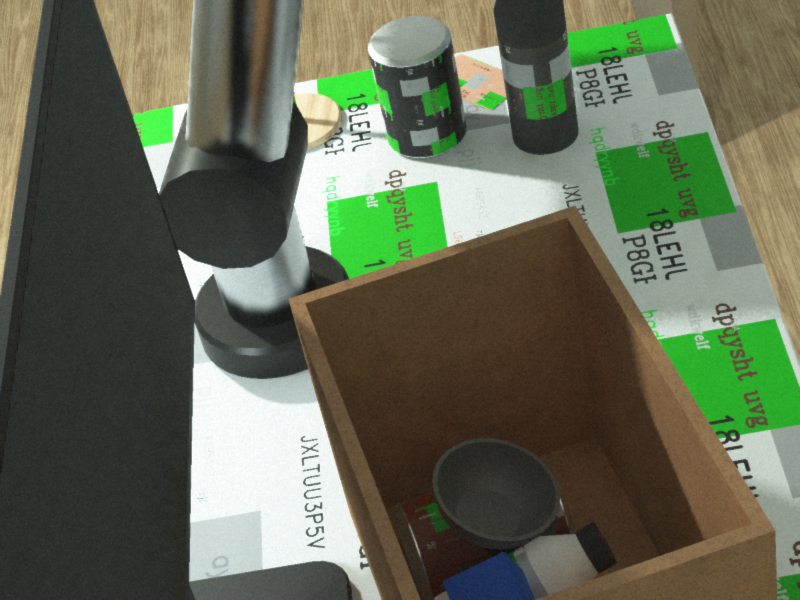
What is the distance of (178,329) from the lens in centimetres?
116.9

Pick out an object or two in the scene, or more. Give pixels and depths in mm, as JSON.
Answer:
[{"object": "bowl", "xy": [495, 493], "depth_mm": 1128}]

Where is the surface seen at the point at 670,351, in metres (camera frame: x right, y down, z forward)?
(0.210, 0.040, 1.335)

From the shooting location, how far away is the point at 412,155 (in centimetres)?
155.6

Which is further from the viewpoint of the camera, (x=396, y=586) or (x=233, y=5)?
(x=233, y=5)

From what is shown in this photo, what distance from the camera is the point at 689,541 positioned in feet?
3.570

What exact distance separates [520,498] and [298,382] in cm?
30.6

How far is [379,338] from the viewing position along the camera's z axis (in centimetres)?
115.4

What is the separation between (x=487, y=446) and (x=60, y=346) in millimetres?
360

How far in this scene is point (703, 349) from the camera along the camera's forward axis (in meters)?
1.331

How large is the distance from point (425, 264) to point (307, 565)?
0.251 meters

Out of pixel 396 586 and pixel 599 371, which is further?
pixel 599 371

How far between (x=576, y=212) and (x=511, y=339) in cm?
10.8

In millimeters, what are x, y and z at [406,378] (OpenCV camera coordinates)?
(4, 54, 1185)

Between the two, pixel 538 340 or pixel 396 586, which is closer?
pixel 396 586

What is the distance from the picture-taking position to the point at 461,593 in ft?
3.373

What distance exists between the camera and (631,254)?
1.423 metres

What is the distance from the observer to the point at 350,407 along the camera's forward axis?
1187 millimetres
